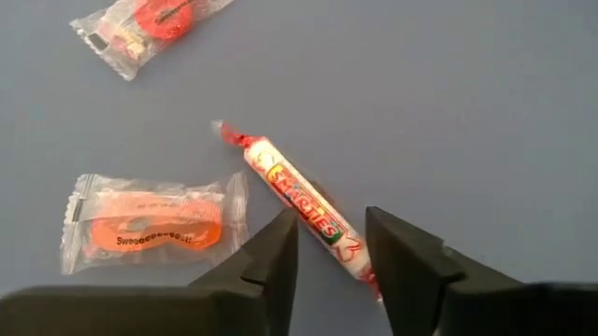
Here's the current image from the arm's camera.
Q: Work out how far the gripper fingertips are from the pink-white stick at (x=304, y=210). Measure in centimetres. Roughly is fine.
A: 1
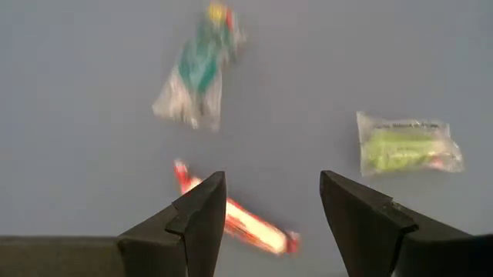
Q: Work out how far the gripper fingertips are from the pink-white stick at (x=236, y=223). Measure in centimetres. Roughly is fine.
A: 4
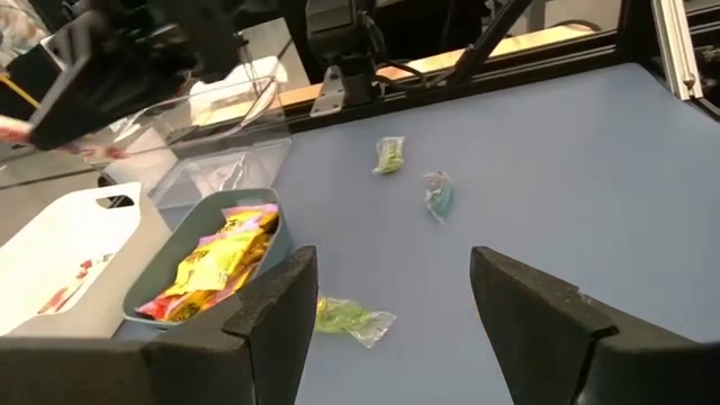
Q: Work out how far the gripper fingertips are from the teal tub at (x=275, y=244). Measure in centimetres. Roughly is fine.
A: 25
